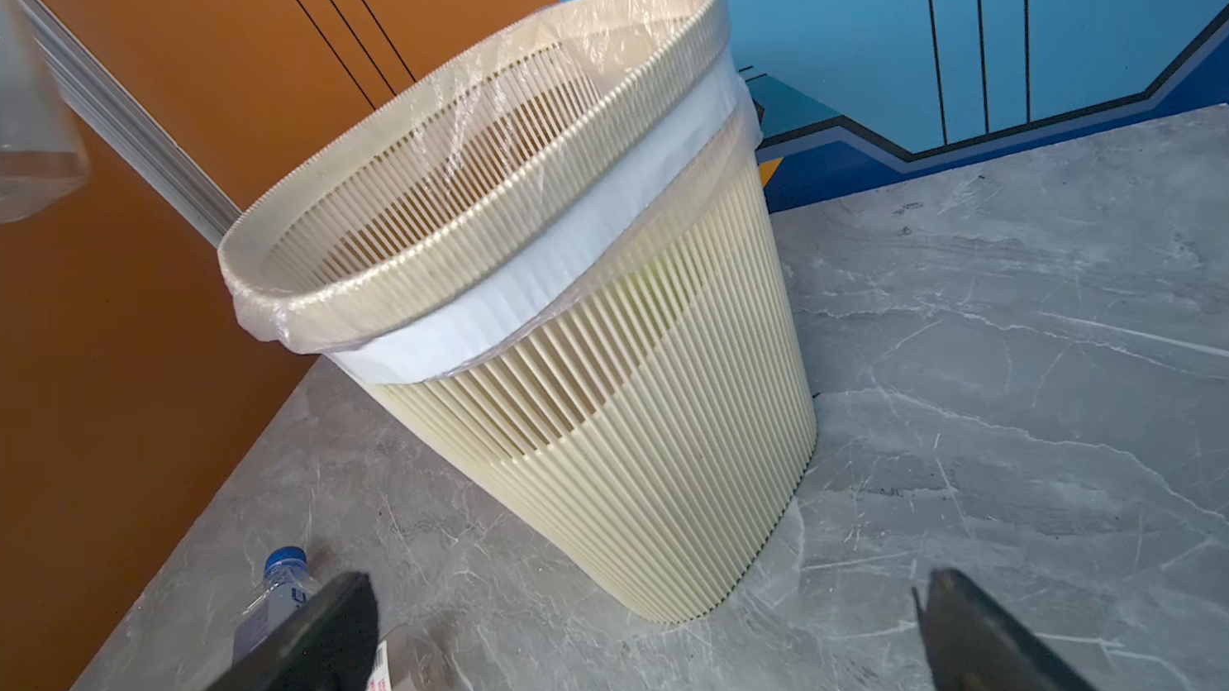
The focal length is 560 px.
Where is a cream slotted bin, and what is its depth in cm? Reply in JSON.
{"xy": [520, 252], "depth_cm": 18.7}
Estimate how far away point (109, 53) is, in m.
0.69
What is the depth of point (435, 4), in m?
0.57
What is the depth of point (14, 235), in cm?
62.6
